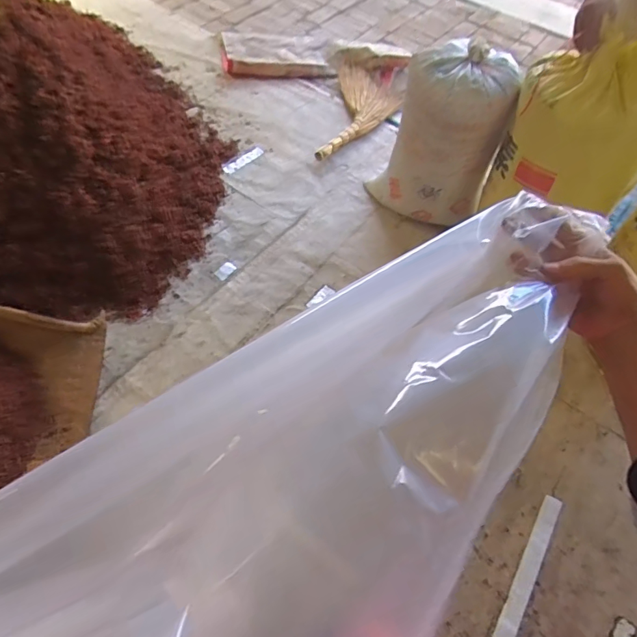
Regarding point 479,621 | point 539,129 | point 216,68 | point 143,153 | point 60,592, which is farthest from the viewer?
point 216,68

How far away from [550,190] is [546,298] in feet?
3.879

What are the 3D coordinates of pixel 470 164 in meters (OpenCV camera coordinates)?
(0.524, -0.531, 1.610)

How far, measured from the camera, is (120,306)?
1585 millimetres

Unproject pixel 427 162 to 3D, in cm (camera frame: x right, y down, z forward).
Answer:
(38.4, -55.2, 165.3)

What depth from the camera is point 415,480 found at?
31.7cm

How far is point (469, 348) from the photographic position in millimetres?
358

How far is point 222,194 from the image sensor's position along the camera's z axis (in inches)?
75.77

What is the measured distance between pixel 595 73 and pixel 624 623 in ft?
4.819

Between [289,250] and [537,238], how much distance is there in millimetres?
1435

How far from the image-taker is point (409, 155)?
1664 millimetres

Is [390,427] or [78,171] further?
[78,171]

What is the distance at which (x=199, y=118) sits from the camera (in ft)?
7.152

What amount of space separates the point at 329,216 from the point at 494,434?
1.670 m

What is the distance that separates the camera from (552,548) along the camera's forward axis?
131.3 centimetres

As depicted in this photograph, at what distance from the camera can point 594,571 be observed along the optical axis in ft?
4.395

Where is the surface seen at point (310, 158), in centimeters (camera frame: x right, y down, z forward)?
(-3.6, -71.8, 209.9)

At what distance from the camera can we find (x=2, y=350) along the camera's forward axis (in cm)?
135.8

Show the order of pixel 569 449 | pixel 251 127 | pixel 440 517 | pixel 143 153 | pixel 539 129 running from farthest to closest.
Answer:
pixel 251 127 → pixel 143 153 → pixel 569 449 → pixel 539 129 → pixel 440 517

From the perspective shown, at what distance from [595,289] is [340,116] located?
207.2 centimetres

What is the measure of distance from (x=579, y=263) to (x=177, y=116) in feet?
6.783

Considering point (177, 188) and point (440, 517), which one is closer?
point (440, 517)

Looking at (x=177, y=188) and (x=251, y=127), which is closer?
(x=177, y=188)
